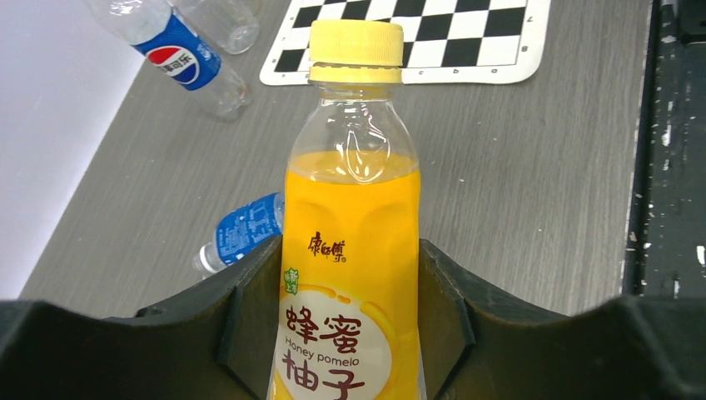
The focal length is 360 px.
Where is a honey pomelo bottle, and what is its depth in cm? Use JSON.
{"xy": [350, 192], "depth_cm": 10.9}
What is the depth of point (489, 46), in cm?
36.8
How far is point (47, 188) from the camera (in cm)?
54.3
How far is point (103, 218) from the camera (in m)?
0.507
